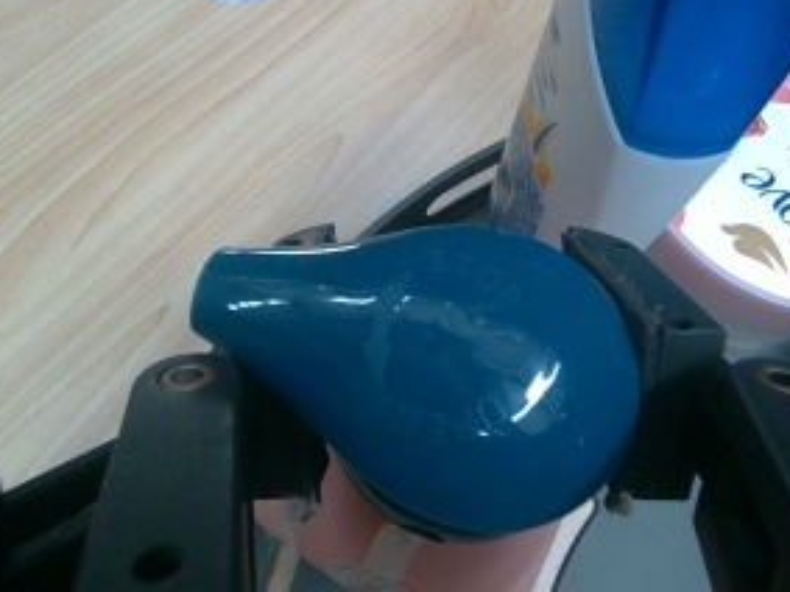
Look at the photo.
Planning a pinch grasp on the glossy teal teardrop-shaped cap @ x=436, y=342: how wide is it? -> 4.5 centimeters.
